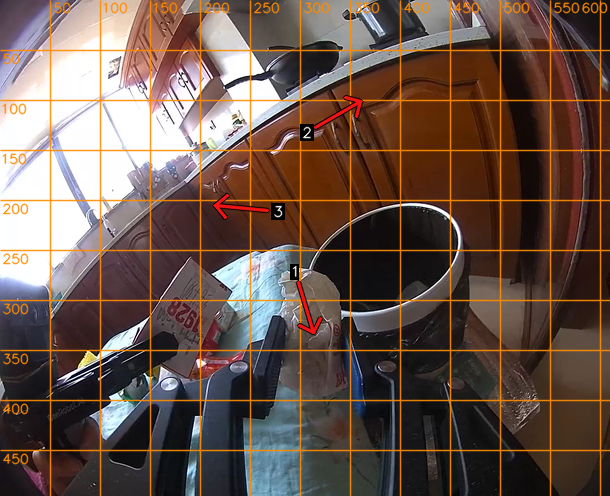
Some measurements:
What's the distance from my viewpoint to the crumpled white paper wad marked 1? 10.8 centimeters
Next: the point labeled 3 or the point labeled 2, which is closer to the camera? the point labeled 2
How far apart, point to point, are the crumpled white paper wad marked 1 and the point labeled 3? 149.2 centimeters
